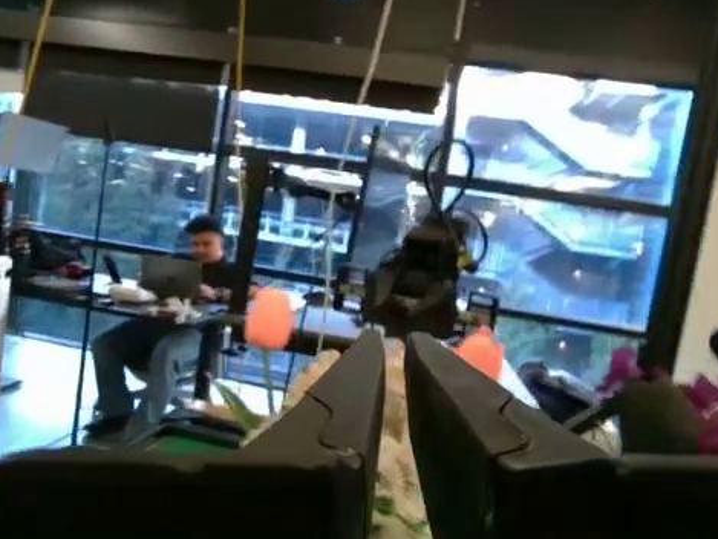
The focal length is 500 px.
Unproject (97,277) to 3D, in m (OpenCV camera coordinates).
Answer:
(-1.351, 0.043, 2.517)

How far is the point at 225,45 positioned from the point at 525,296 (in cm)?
264.5

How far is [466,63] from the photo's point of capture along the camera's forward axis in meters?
3.318

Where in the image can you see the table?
(202, 308)

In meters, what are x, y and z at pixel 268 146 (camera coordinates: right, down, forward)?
(-0.639, -0.868, 3.490)

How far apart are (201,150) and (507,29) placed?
2200 millimetres

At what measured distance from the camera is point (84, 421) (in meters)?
2.602

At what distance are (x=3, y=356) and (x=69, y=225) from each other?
5.603 feet

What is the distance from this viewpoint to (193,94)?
11.029 ft

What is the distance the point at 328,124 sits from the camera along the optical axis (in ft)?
11.288

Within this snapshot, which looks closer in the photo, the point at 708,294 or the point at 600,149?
the point at 708,294

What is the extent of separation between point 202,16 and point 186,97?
1.728 feet

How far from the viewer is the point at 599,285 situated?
3490 millimetres

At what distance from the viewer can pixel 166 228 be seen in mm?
3555

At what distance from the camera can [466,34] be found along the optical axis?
328.6 centimetres

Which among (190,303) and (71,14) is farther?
(71,14)

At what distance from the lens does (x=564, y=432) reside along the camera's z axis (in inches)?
2.53

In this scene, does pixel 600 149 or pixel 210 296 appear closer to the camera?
pixel 210 296
